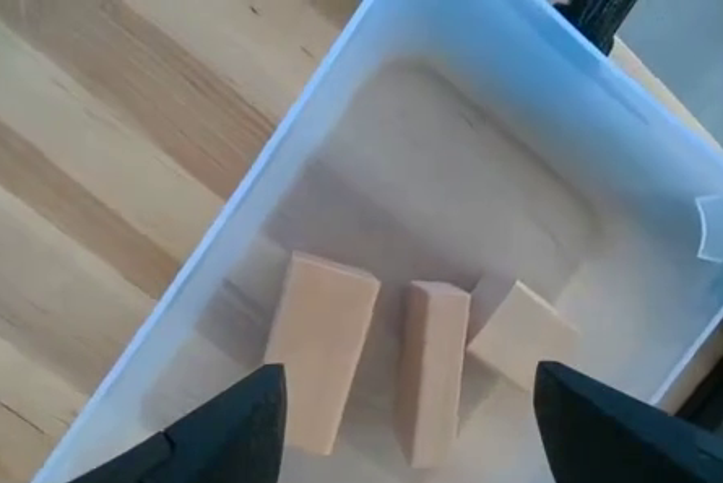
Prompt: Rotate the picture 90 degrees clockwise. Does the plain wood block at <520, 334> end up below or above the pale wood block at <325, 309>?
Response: Below

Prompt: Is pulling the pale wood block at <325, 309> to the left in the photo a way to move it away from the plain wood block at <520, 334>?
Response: Yes

